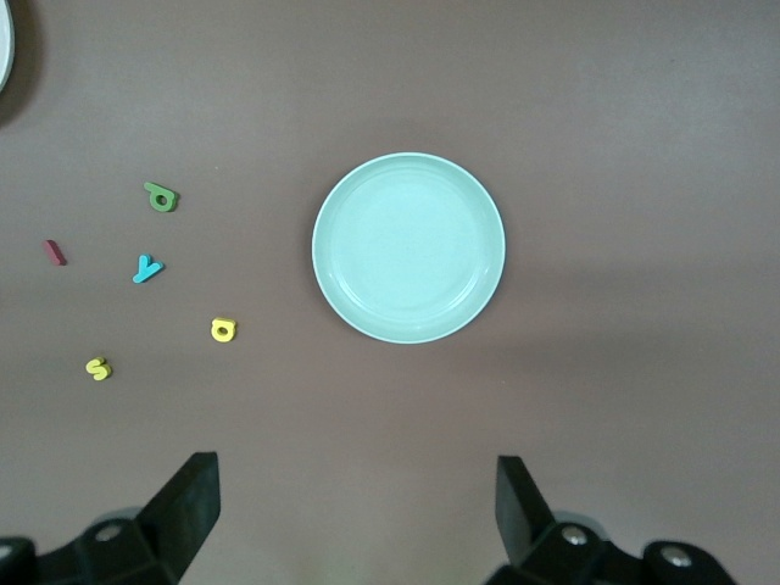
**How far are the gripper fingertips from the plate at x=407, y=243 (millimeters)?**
Straight-line range from the fingertips to the plate at x=407, y=243: 360 mm.

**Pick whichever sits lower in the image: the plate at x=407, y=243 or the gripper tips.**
In the image, the gripper tips appear lower than the plate at x=407, y=243.

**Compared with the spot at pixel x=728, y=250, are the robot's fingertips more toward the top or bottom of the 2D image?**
The robot's fingertips are nearer the bottom of the 2D image than the spot at pixel x=728, y=250.

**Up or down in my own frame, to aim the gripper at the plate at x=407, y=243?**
In the gripper's frame, the vertical direction toward the plate at x=407, y=243 is up.

